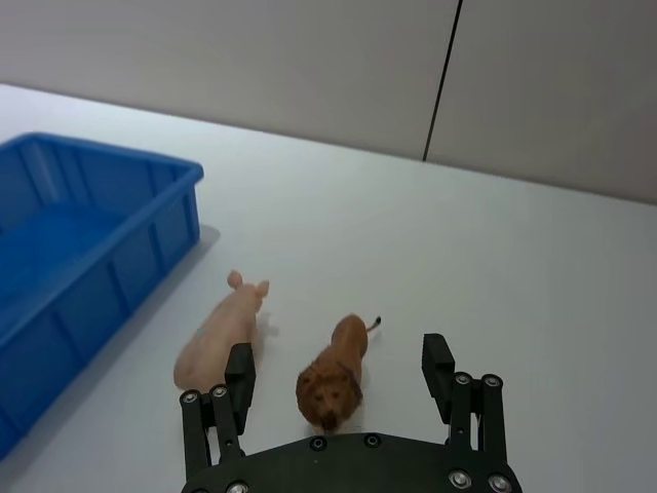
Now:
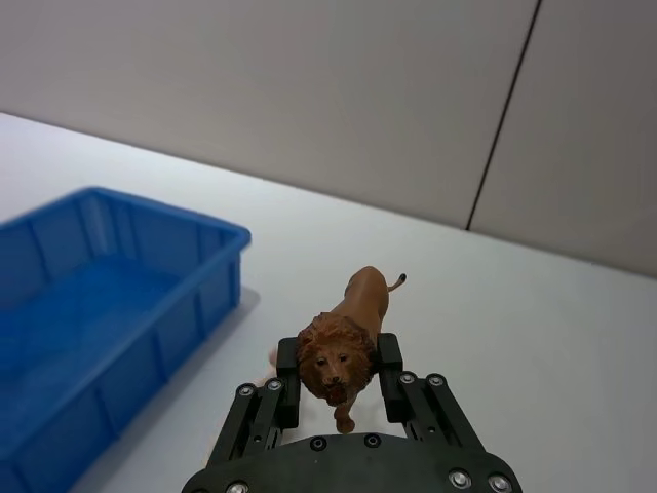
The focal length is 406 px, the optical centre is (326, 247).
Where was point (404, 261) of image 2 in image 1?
[361, 192]
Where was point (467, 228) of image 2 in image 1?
[424, 159]
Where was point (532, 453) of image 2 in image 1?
[478, 347]
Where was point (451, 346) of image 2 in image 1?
[406, 264]
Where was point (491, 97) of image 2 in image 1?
[438, 21]
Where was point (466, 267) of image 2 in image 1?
[421, 194]
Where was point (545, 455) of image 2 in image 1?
[490, 348]
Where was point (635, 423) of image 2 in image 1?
[569, 316]
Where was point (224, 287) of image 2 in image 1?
[180, 222]
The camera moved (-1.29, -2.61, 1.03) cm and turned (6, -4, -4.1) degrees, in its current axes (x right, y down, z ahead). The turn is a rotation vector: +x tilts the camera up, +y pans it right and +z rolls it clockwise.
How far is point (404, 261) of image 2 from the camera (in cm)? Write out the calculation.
Same point in image 1: (361, 192)
Lens distortion: small
With the camera's turn undone = (361, 192) rotated by (-6, 4, 4.1) degrees = (392, 238)
Parallax in y = 238 - 261 = -23 px
Pixels from centre = 238 - 247 = -9 px
Depth = (focal length * move down - pixels from centre * move ahead) / parallax = (406 * (-2.61) - (-9) * 1.03) / (-23) = (-1059.66 - (-9.27)) / (-23) = -1050.39 / (-23) = 45.7 cm
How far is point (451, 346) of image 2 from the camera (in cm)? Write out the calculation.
Same point in image 1: (406, 264)
Lens distortion: small
With the camera's turn undone = (406, 264) rotated by (-6, 4, 4.1) degrees = (434, 314)
Parallax in y = 314 - 346 = -32 px
Pixels from centre = 314 - 247 = 67 px
Depth = (focal length * move down - pixels from centre * move ahead) / parallax = (406 * (-2.61) - 67 * 1.03) / (-32) = (-1059.66 - 69.01) / (-32) = -1128.67 / (-32) = 35.3 cm
